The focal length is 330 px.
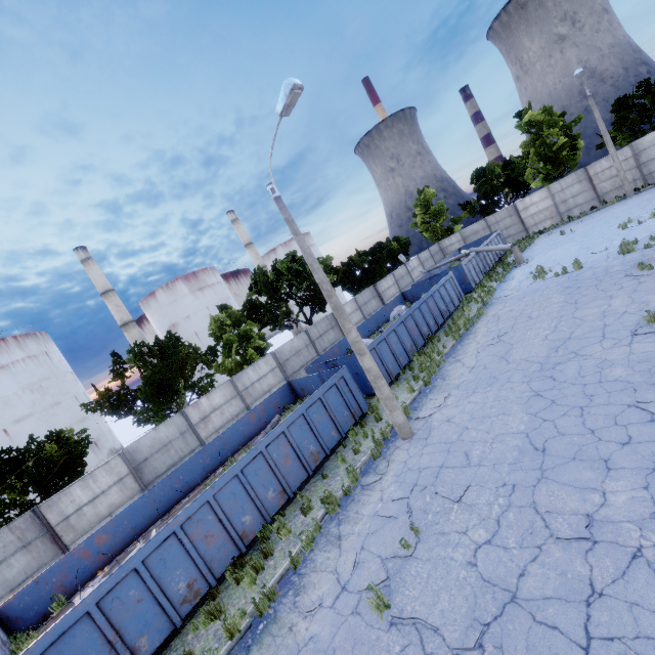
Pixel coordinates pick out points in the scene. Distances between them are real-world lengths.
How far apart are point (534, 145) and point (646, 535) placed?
118 feet

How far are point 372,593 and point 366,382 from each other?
925cm

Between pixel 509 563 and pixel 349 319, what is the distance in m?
6.70

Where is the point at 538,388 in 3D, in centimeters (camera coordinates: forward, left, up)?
(951, -614, -177)

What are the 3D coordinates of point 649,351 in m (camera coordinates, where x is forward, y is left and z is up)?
(8.55, -8.40, -0.63)

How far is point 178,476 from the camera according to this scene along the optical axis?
488 inches

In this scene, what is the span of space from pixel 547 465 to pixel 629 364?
4.01m

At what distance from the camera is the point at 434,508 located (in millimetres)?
7355

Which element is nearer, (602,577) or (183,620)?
(602,577)

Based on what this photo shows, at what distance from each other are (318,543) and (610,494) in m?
6.29

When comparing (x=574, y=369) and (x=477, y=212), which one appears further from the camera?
(x=477, y=212)

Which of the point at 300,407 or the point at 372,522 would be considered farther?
the point at 300,407

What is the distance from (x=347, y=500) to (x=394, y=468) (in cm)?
163

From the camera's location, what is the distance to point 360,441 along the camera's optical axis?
12.0 meters

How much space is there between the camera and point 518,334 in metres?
13.5

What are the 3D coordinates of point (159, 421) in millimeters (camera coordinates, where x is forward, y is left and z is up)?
(17141, 8811, -4901)

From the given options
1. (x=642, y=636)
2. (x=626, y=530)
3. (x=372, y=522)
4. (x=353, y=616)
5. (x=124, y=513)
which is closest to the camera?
(x=642, y=636)

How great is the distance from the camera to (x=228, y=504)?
30.4ft

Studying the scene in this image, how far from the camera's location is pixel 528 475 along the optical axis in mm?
6941

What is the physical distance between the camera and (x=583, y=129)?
253 feet

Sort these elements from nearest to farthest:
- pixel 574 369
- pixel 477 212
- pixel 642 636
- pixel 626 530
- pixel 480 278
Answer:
pixel 642 636 < pixel 626 530 < pixel 574 369 < pixel 480 278 < pixel 477 212

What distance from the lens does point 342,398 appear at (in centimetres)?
1304

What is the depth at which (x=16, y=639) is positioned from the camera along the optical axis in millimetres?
8750
